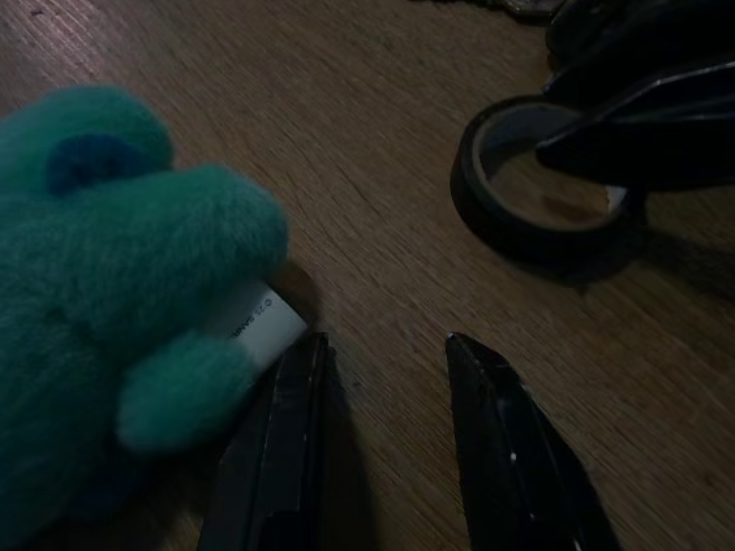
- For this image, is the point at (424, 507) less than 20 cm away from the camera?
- yes
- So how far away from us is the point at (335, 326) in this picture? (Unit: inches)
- 4.7 in
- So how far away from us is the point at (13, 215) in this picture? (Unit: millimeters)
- 78 mm
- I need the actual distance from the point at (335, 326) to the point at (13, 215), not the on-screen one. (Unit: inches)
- 2.6 in
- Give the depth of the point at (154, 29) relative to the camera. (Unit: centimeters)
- 16.2 cm
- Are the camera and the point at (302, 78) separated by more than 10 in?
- no
